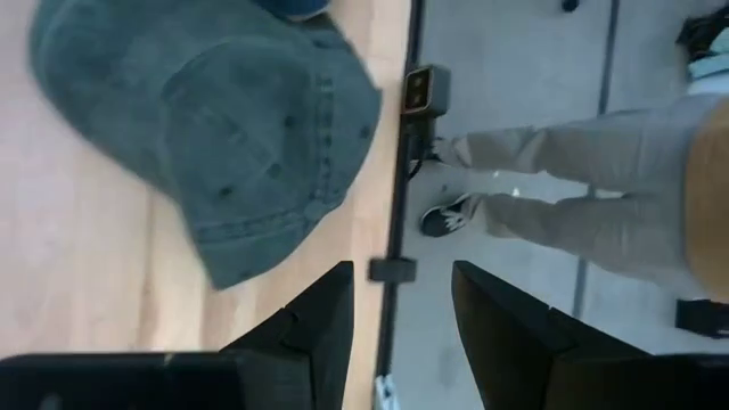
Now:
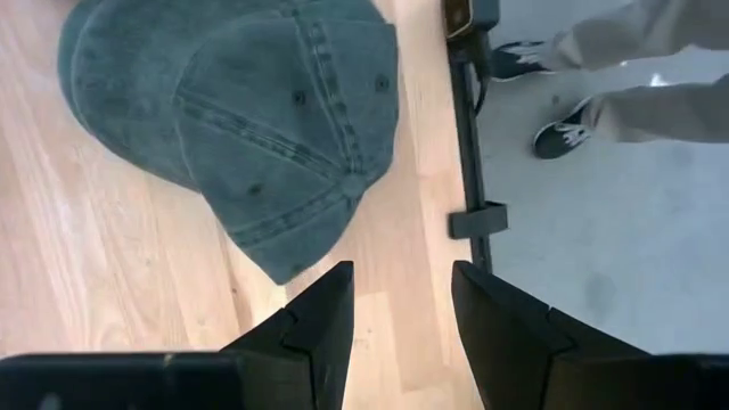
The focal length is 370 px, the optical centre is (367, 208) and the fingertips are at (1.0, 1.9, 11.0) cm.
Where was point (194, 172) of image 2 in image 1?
[170, 160]
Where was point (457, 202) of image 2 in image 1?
[379, 250]
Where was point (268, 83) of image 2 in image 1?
[267, 101]
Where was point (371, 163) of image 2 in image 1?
[335, 194]
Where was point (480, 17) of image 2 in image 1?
[434, 106]
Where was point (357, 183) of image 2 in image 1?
[318, 209]
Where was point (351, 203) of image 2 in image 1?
[308, 225]
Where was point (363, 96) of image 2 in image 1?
[348, 138]
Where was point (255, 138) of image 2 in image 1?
[243, 144]
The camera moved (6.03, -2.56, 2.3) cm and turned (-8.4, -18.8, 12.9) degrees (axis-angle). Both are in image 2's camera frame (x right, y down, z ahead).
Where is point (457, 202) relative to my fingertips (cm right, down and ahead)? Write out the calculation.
Same point in image 1: (379, 250)
Lens distortion: small
With the camera's turn undone = (379, 250) rotated by (8.4, 18.8, -12.9) degrees = (509, 178)
Parallax in x = 509 - 457 = 52 px
Pixels from centre = 509 - 367 = 142 px
Depth = (focal length * move right - pixels from centre * move ahead) / parallax = (370 * 6.03 - 142 * 2.3) / 52 = (2231.1 - 326.6) / 52 = 1904.5 / 52 = 36.6 cm
Right of the camera = (x - centre x) * depth / focal length = (457 - 367) * 36.6 / 370 = 8.9 cm
Down from the camera = (y - centre y) * depth / focal length = (202 - 208) * 36.6 / 370 = -0.6 cm
Offset = (right, down, depth) - fingertips = (8.9, -0.6, 36.6) - (1.0, 1.9, 11.0) = (7.9, -2.5, 25.6) cm
Is that point where the fingertips would close? no
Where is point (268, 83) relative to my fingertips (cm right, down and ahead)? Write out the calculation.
Same point in image 1: (267, 101)
Lens distortion: small
With the camera's turn undone = (267, 101) rotated by (8.4, 18.8, -12.9) degrees = (361, 58)
Parallax in x = 361 - 268 = 93 px
Pixels from centre = 361 - 367 = -6 px
Depth = (focal length * move right - pixels from centre * move ahead) / parallax = (370 * 6.03 - (-6) * 2.3) / 93 = (2231.1 - (-13.8)) / 93 = 2244.9 / 93 = 24.1 cm
Right of the camera = (x - centre x) * depth / focal length = (268 - 367) * 24.1 / 370 = -6.4 cm
Down from the camera = (y - centre y) * depth / focal length = (83 - 208) * 24.1 / 370 = -8.1 cm
Offset = (right, down, depth) - fingertips = (-6.4, -8.1, 24.1) - (1.0, 1.9, 11.0) = (-7.4, -10.0, 13.1) cm
Is that point where the fingertips would close? no
